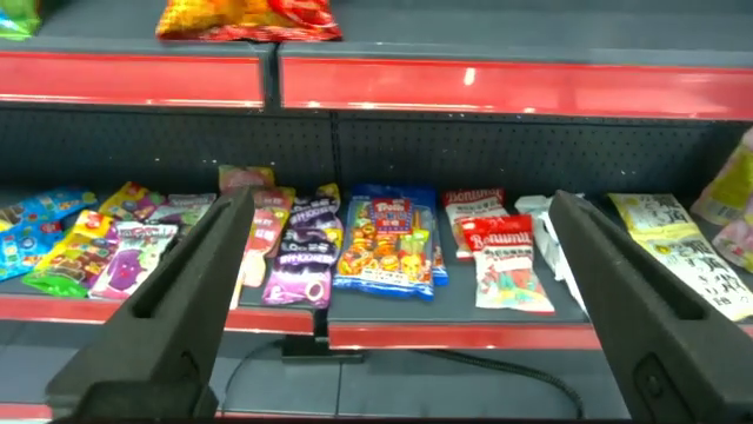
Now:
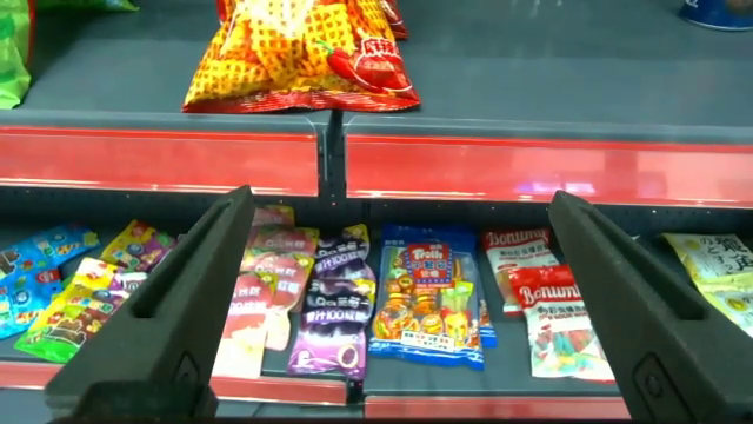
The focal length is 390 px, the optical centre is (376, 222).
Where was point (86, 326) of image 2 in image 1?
[84, 266]
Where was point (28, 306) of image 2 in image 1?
[33, 251]
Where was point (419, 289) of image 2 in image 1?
[380, 235]
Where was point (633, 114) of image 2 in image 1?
[508, 45]
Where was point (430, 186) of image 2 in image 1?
[345, 98]
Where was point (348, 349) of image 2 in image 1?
[315, 284]
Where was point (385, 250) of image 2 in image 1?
[352, 204]
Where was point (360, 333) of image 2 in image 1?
[326, 272]
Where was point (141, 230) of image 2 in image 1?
[135, 190]
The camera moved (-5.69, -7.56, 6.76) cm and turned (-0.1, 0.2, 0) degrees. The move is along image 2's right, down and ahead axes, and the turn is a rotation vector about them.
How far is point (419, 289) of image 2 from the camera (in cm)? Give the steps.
In image 1: (380, 235)
Lens distortion: small
With the camera's turn undone = (380, 235) rotated by (0.1, -0.2, 0) degrees = (379, 234)
Shift in y = 234 − 289 = -55 px
Pixels from centre = 234 − 222 = 12 px
Depth = (focal length × move down − pixels from centre × move ahead) / shift = (390 × (-7.56) − 12 × 6.76) / (-55) = (-2948.4 − 81.12) / (-55) = -3029.52 / (-55) = 55.1 cm
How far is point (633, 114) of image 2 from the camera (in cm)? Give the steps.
In image 1: (508, 45)
Lens distortion: small
With the camera's turn undone = (508, 45) rotated by (0.1, -0.2, 0) degrees = (507, 44)
Shift in x = 507 − 633 = -126 px
Pixels from centre = 507 − 376 = 131 px
Depth = (focal length × move right − pixels from centre × move ahead) / shift = (390 × (-5.69) − 131 × 6.76) / (-126) = (-2219.1 − 885.56) / (-126) = -3104.66 / (-126) = 24.6 cm
